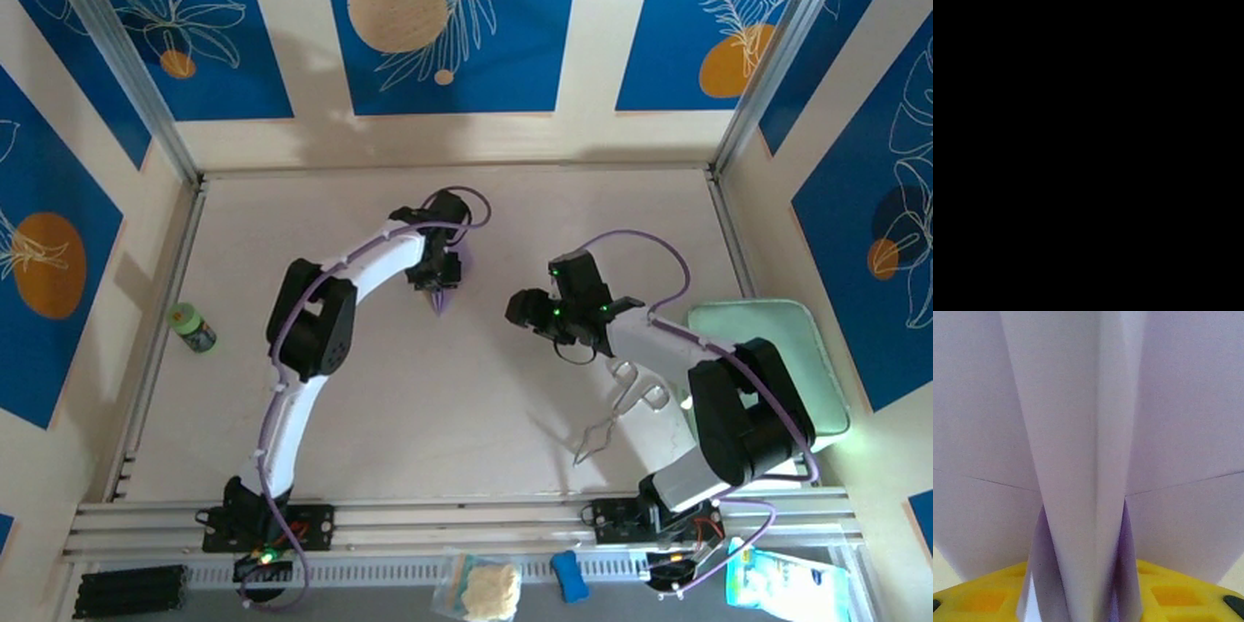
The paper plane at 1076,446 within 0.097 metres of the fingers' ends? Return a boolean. True
